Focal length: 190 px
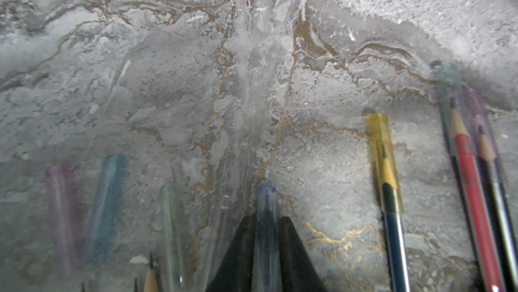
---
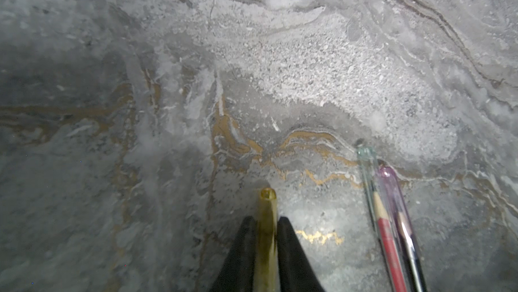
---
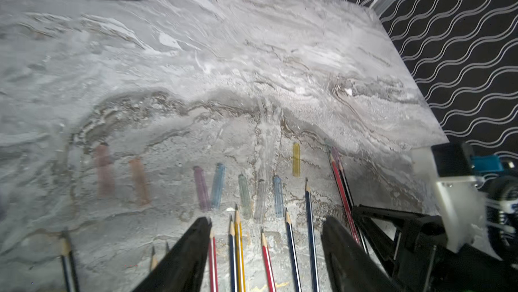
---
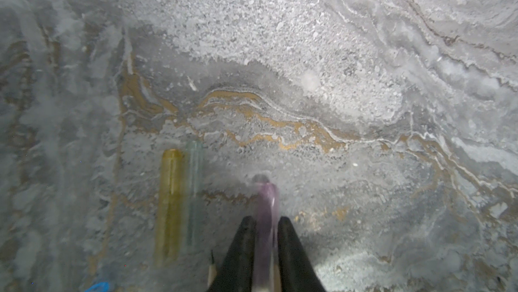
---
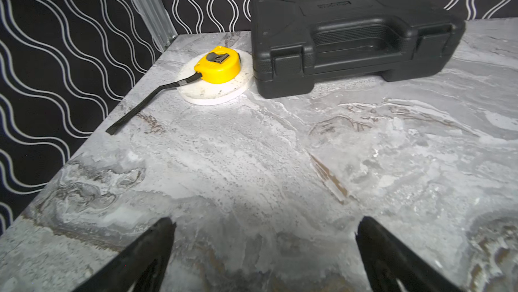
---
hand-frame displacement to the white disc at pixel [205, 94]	left by 8.2 centimetres, up by 0.4 centimetres, forward by 18.0 centimetres
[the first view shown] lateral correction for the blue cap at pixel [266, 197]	left by 0.1 centimetres
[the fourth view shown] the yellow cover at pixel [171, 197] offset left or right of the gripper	left by 4.5 centimetres
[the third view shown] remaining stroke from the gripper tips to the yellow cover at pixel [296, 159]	17.0 centimetres
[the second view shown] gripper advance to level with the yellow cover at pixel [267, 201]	0.6 centimetres
